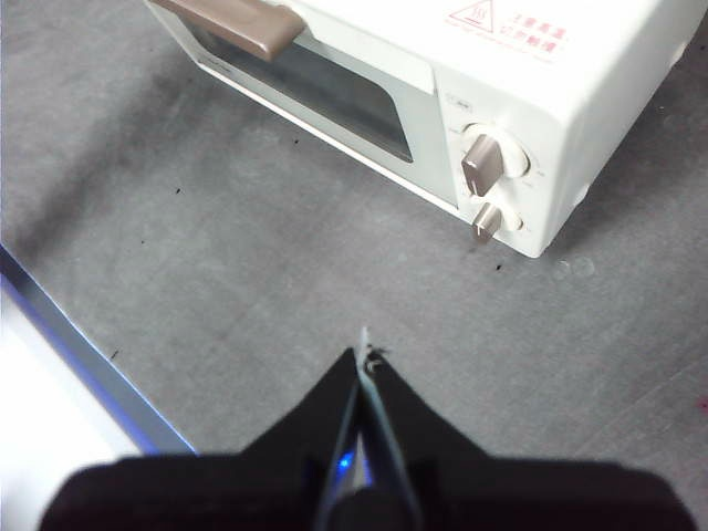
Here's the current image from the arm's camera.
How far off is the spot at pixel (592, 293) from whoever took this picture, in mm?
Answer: ~358 millimetres
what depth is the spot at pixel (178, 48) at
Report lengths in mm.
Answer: ~537 millimetres
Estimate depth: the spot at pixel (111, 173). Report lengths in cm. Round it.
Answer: ~50 centimetres
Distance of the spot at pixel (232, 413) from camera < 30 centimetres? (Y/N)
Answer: N
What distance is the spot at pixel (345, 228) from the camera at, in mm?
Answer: ~423 millimetres
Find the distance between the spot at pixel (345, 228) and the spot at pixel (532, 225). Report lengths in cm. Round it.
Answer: ~17 centimetres
